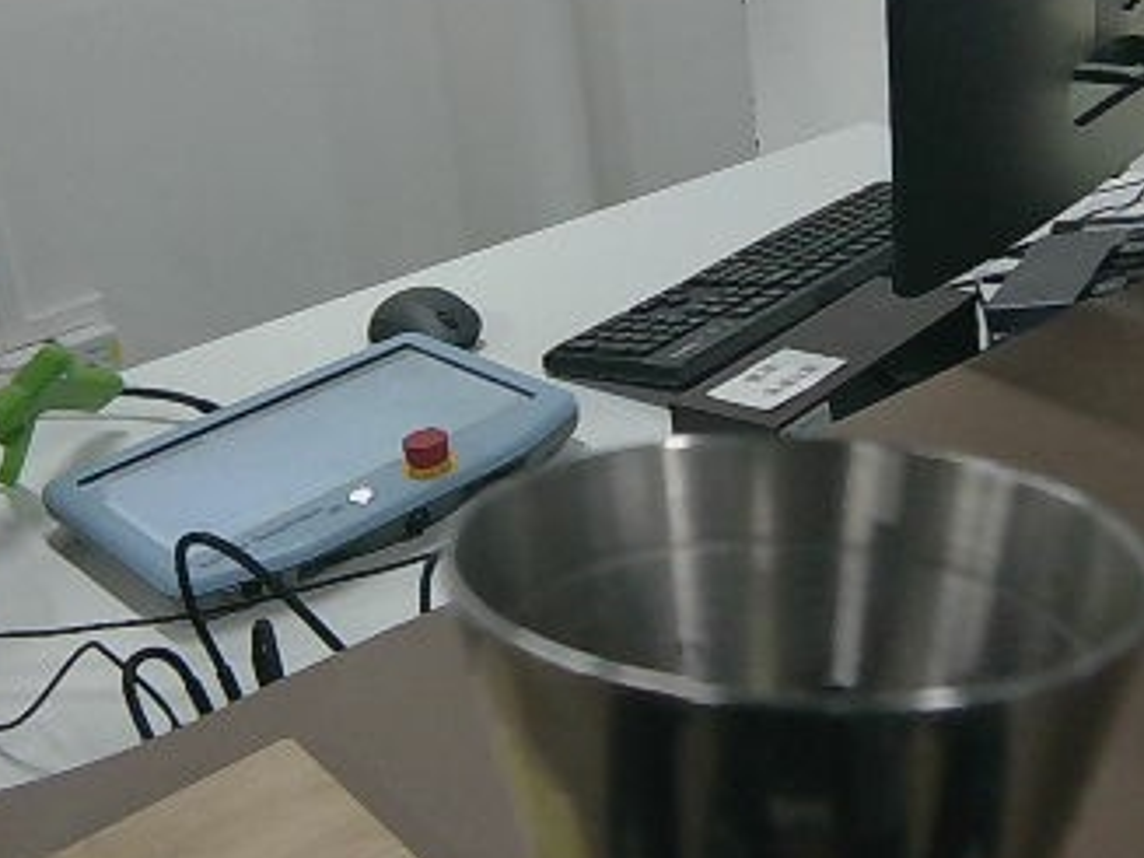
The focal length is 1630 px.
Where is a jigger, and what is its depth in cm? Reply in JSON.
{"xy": [841, 719], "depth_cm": 14.6}
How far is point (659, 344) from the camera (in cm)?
117.4
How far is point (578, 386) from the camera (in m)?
1.172
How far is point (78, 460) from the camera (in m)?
1.153
